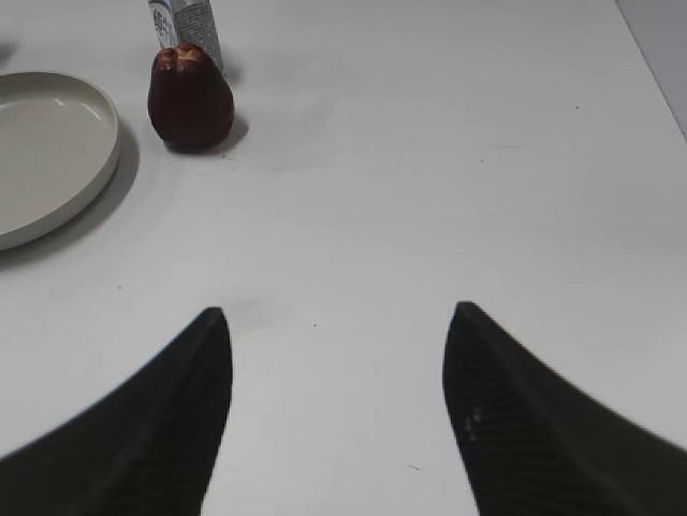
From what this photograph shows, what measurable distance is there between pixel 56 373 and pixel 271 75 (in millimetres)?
314

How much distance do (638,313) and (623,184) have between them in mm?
110

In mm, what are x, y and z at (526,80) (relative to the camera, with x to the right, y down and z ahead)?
(161, -141, 474)

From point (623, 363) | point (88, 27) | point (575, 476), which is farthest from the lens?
point (88, 27)

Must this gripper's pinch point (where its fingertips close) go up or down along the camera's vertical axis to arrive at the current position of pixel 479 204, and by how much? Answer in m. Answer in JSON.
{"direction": "up", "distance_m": 0.050}

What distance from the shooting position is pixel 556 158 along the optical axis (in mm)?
413

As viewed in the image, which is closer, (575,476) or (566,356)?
(575,476)

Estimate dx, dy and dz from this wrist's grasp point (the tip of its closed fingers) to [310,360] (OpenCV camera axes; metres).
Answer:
(-0.020, 0.050, 0.203)

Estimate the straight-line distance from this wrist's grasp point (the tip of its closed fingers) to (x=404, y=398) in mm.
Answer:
200

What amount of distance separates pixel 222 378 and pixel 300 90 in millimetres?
410

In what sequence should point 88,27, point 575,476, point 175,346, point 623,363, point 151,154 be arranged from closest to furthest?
1. point 575,476
2. point 175,346
3. point 623,363
4. point 151,154
5. point 88,27

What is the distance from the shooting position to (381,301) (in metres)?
0.35

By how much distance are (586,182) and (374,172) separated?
0.16 meters

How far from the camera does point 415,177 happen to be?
41.0 centimetres

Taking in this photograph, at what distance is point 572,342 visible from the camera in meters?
0.32

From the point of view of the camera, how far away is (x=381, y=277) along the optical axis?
0.36 m

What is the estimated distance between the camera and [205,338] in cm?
10.1

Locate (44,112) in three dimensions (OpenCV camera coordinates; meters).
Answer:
(-0.266, -0.111, 0.470)

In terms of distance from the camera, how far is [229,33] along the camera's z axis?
1.806 ft

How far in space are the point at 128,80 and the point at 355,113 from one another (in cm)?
22.8

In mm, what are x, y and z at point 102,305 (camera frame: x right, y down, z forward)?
(-164, 45, 358)

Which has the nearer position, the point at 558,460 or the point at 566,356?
the point at 558,460

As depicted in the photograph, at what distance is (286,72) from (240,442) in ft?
1.12

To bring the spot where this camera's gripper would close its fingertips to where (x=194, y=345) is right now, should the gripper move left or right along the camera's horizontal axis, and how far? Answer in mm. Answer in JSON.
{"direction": "left", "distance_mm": 27}

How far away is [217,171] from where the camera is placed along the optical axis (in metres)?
0.43

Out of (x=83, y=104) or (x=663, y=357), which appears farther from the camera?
(x=83, y=104)

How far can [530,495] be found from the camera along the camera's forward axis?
76 millimetres
